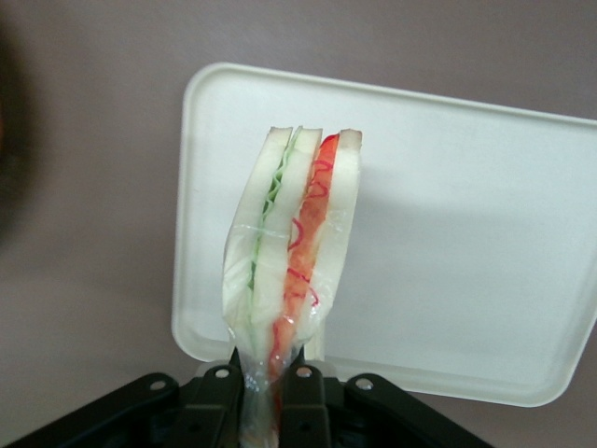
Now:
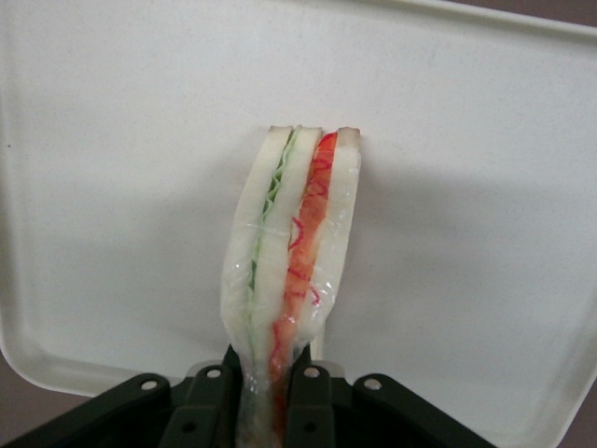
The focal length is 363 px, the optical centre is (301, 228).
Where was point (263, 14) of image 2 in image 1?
[371, 106]
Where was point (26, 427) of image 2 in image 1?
hidden
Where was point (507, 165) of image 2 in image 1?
[523, 195]
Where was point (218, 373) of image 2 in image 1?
on the gripper
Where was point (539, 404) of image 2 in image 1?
[552, 360]
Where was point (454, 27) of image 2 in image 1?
[488, 112]
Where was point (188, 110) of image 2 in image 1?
hidden
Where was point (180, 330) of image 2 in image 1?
hidden
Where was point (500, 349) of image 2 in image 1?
[523, 320]
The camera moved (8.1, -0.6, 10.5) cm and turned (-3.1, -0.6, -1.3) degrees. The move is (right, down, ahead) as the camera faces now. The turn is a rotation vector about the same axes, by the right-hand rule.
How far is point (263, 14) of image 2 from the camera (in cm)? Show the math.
In image 1: (371, 106)
Lens distortion: small
With the camera's turn undone = (371, 106) rotated by (3.1, 0.6, 1.3) degrees = (379, 85)
Shift in x = 379 - 263 = 116 px
Pixels from centre = 379 - 301 = 78 px
Depth = (focal length · move right - pixels from centre · move ahead) / shift = (363 · 8.1 - 78 · 10.5) / 116 = (2940.3 - 819) / 116 = 2121.3 / 116 = 18.3 cm
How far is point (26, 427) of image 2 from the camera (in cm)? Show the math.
In image 1: hidden, so can't triangulate
Estimated depth ≈ 27.7 cm
